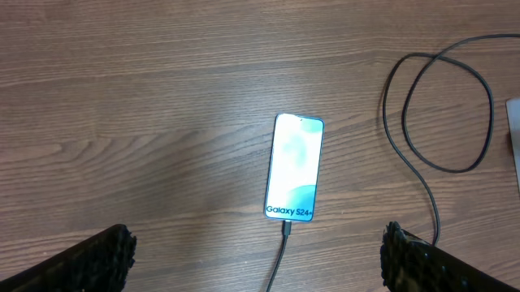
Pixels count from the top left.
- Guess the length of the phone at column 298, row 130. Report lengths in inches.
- I'd say 6.2 in.
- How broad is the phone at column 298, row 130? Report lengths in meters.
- Somewhere near 0.073 m.
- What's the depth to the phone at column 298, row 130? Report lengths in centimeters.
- Somewhere near 40.2 cm.
